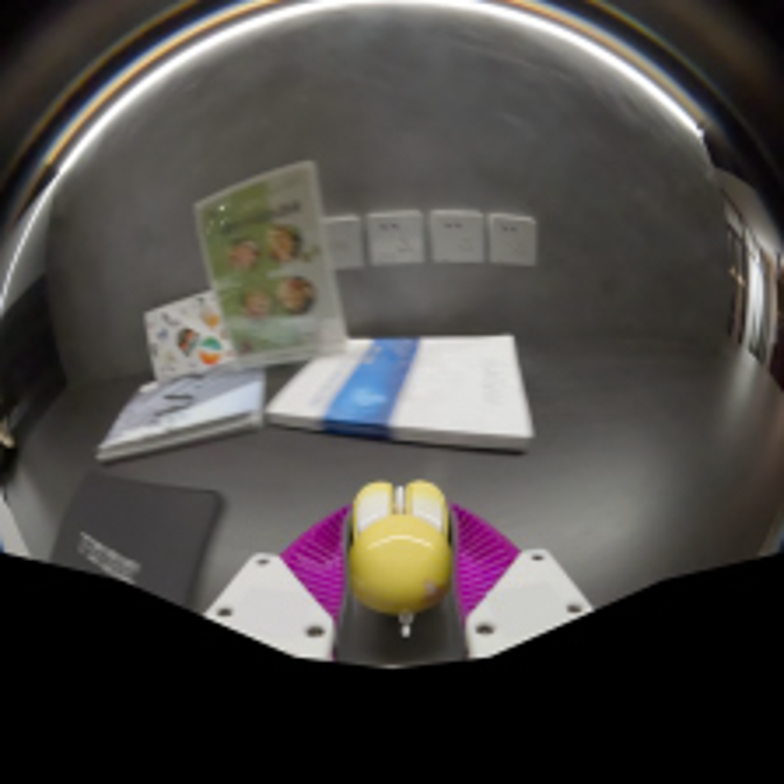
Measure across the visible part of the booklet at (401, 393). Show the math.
Real size ≈ 30.2 cm
Edges: (281, 393), (523, 393)
Size in the image = 523 - 281 = 242 px
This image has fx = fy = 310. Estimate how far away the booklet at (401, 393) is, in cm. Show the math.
Depth = focal length * real size / size in the image = 310 * 30.2 / 242 = 38.7 cm
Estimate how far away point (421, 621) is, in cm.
16.0
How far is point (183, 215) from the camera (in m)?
0.412
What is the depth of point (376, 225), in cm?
45.0
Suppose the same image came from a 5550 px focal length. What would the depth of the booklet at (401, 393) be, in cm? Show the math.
Depth = focal length * real size / size in the image = 5550 * 30.2 / 242 = 692.6 cm
